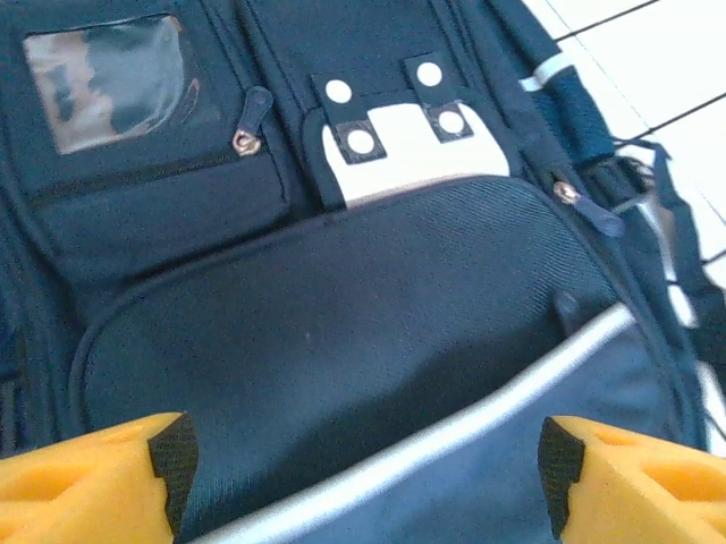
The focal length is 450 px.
Compare the depth of the surface at (98, 447) and the woven student bag at (339, 306). Which is farther? The woven student bag at (339, 306).
Compare the depth of the surface at (717, 120) and the surface at (631, 228). Which is farther? The surface at (717, 120).
Compare the depth of the surface at (689, 64) and the surface at (107, 100). Which is farther? The surface at (689, 64).
Compare the depth of the surface at (477, 35) and the surface at (461, 257). Which is farther? The surface at (477, 35).
